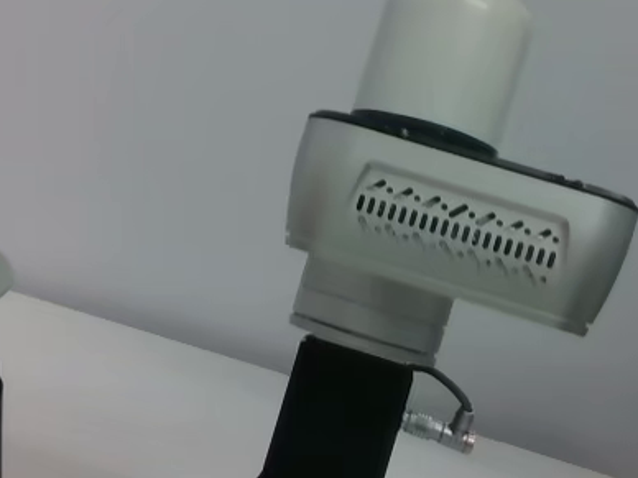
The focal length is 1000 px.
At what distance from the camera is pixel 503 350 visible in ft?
2.672

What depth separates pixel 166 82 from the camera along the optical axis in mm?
786

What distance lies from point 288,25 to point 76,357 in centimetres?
29.8

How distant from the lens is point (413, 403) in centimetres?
82.6

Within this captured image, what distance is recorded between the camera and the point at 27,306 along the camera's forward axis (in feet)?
2.589

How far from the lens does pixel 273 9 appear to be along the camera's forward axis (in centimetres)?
77.0

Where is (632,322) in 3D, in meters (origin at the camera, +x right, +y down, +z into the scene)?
(0.245, 0.066, 0.803)

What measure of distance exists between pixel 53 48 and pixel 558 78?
39.2cm

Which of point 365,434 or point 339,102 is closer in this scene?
point 365,434

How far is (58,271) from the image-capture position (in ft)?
2.704

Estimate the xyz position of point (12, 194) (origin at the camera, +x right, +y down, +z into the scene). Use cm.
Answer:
(-25.1, -3.6, 81.3)

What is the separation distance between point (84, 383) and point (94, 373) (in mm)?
20

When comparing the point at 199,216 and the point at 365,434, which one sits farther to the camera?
the point at 199,216

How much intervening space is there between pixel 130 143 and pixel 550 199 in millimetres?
526

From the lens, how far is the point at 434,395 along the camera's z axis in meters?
0.823

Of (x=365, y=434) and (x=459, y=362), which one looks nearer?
(x=365, y=434)

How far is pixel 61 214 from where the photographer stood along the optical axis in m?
0.814

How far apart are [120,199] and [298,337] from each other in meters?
0.184

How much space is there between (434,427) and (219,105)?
0.299 meters

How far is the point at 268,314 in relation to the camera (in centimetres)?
82.1

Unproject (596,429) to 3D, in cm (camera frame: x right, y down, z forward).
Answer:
(22.2, 15.3, 82.2)
